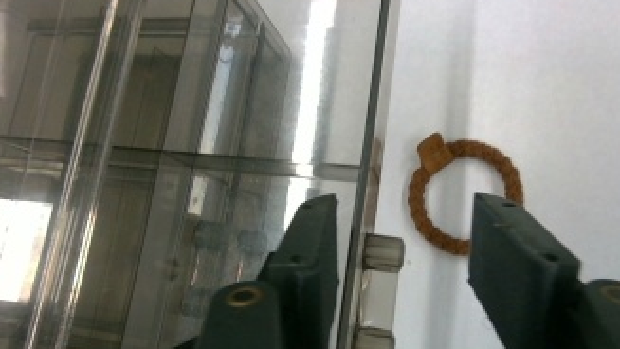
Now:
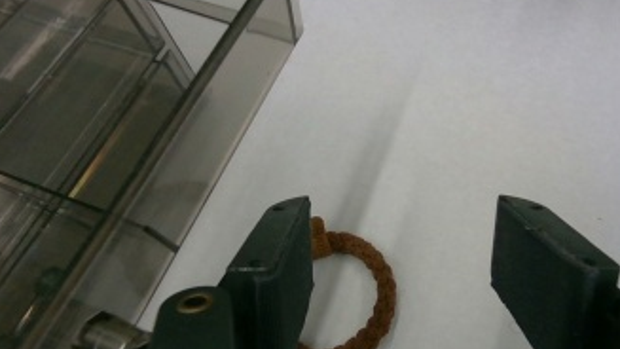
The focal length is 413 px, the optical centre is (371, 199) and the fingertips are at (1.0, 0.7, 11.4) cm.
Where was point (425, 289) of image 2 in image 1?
[542, 168]
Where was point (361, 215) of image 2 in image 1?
[467, 121]
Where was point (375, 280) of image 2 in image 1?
[499, 172]
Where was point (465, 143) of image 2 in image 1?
[542, 29]
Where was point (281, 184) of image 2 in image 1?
[388, 114]
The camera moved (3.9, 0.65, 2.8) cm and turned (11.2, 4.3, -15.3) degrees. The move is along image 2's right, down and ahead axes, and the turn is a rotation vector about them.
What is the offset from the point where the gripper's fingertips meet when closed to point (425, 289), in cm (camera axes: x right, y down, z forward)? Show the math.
In image 1: (542, 168)
Lens distortion: small
Corrected for the turn = (542, 168) rotated by (-11.2, -4.3, 15.3) degrees = (501, 290)
Disparity in x = 501 - 425 = 76 px
Pixels from centre = 501 - 371 = 130 px
Depth = (focal length * move right - pixels from centre * move ahead) / disparity = (413 * 3.9 - 130 * 2.8) / 76 = (1610.7 - 364) / 76 = 1246.7 / 76 = 16.4 cm
Right of the camera = (x - centre x) * depth / focal length = (425 - 371) * 16.4 / 413 = 2.1 cm
Down from the camera = (y - centre y) * depth / focal length = (289 - 199) * 16.4 / 413 = 3.6 cm
From the fingertips = (right, down, depth) - fingertips = (2.1, 3.6, 16.4) - (1.0, 0.7, 11.4) = (1.1, 2.9, 5.0) cm
Would the fingertips close on that exact spot? no
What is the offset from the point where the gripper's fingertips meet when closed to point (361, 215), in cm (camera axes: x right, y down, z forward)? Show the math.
In image 1: (467, 121)
Lens distortion: small
Corrected for the turn = (467, 121) rotated by (-11.2, -4.3, 15.3) degrees = (440, 225)
Disparity in x = 440 - 361 = 79 px
Pixels from centre = 440 - 371 = 69 px
Depth = (focal length * move right - pixels from centre * move ahead) / disparity = (413 * 3.9 - 69 * 2.8) / 79 = (1610.7 - 193.2) / 79 = 1417.5 / 79 = 17.9 cm
Right of the camera = (x - centre x) * depth / focal length = (361 - 371) * 17.9 / 413 = -0.4 cm
Down from the camera = (y - centre y) * depth / focal length = (215 - 199) * 17.9 / 413 = 0.7 cm
From the fingertips = (right, down, depth) - fingertips = (-0.4, 0.7, 17.9) - (1.0, 0.7, 11.4) = (-1.4, 0.0, 6.5) cm
Would the fingertips close on that exact spot? no
